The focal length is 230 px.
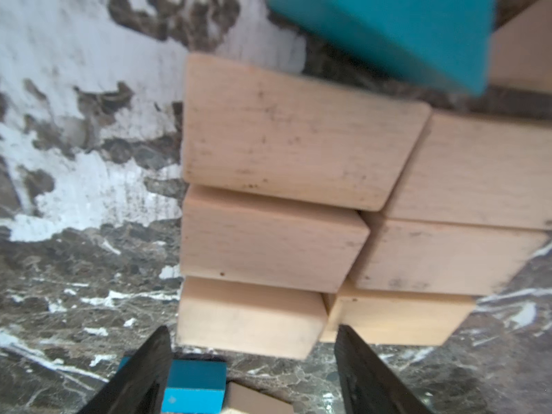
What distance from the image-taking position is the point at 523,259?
9.6 cm

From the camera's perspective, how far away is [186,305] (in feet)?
0.272

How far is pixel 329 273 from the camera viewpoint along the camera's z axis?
3.42 inches

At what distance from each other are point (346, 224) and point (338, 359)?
2.24 inches

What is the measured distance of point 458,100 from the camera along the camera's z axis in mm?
77

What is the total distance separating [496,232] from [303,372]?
126 millimetres

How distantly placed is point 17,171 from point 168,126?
0.178ft

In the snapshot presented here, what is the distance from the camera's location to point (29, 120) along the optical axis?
6.2cm

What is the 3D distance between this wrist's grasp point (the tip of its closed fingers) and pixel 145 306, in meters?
0.056

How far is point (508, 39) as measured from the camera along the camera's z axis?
6.7 cm

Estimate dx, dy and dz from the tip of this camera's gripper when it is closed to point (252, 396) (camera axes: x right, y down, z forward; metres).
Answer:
(-0.007, 0.067, 0.058)

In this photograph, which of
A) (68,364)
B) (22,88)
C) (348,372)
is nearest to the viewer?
(22,88)

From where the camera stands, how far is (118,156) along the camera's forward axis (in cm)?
7.1

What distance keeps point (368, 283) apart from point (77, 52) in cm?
11.4

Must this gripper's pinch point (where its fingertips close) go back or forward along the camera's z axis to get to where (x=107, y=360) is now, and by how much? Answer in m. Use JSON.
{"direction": "forward", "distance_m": 0.032}

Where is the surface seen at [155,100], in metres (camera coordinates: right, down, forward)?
(-0.035, -0.029, 0.064)

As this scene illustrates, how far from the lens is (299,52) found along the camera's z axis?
2.46 inches

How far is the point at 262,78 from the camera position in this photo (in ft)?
0.171

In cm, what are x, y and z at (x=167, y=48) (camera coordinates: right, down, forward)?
(-2.9, -3.9, 5.9)

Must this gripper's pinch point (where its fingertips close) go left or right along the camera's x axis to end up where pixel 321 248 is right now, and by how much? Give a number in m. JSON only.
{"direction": "right", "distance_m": 0.024}

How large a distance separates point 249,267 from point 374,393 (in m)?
0.050

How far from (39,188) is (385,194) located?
4.49 inches

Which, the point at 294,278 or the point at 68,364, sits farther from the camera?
the point at 68,364

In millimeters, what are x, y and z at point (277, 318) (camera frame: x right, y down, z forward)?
(0, 41, 91)

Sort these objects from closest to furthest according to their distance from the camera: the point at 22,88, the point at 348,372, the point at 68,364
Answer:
1. the point at 22,88
2. the point at 348,372
3. the point at 68,364

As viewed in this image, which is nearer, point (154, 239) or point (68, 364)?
point (154, 239)

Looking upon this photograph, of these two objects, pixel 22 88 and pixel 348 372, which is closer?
pixel 22 88
